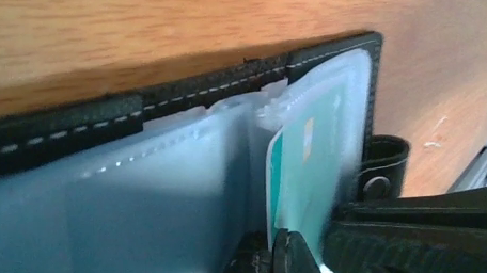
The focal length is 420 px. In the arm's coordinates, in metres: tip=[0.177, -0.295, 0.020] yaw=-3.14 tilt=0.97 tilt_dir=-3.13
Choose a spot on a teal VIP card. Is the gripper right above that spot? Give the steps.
Teal VIP card: at (304, 153)
Spot straight below the gripper: (225, 231)
Error right in the image: about 0.020 m
Error up in the image: about 0.016 m
Image right, in the arm's axes = (cos(yaw), sin(yaw)) = (cos(-3.14), sin(-3.14)) = (-1.000, -0.002)
Image up, in the arm's axes = (-sin(yaw), cos(yaw)) = (0.002, -1.000)
Move = error right * image right + error up * image up = 0.020 * (-1.000, -0.002) + 0.016 * (0.002, -1.000) = (-0.020, -0.016) m
New position = tip + move = (0.177, -0.295) + (-0.020, -0.016) = (0.157, -0.311) m
Distance to move = sqrt((-0.020)^2 + (-0.016)^2) = 0.026 m
Lined up (within 0.02 m)? 0.026 >= 0.02, so no
